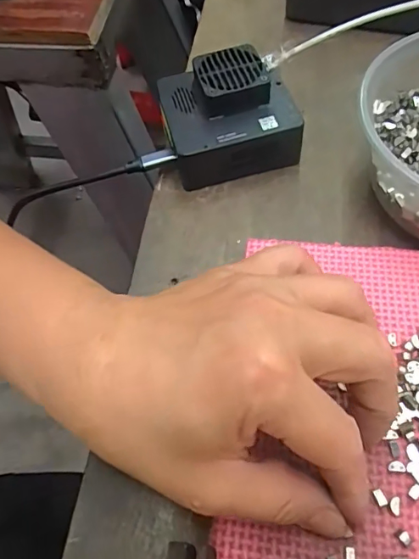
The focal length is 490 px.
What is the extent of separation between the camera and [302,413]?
0.16 m

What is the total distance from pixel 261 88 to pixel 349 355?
0.18m

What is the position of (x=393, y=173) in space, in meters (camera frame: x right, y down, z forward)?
(0.100, -0.058, 0.259)

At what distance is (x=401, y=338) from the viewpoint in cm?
22.8

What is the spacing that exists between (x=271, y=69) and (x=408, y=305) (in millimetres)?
174

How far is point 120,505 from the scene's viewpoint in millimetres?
219

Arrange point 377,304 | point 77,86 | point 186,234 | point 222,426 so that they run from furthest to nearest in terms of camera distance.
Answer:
point 77,86
point 186,234
point 377,304
point 222,426

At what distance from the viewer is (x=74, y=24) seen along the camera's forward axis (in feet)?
1.52

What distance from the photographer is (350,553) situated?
7.41 inches

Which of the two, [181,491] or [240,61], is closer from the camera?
[181,491]

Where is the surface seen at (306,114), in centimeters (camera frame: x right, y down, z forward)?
(6.8, -11.5, 32.9)

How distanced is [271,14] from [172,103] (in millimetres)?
181

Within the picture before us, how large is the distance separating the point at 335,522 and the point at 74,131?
546 mm

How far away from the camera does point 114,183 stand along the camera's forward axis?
63.4 cm

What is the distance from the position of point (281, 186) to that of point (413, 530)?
0.19 metres

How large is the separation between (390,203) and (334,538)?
16.2 cm

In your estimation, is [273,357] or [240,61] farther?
[240,61]

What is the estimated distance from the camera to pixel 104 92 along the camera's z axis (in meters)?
0.53

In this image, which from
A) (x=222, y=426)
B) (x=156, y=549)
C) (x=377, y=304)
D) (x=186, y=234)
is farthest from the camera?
(x=186, y=234)

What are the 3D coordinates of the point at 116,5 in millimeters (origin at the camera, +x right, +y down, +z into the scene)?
(-103, -305, 522)

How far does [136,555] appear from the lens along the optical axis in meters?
0.21

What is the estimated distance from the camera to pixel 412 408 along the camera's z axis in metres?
0.21

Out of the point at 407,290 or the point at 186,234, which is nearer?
the point at 407,290
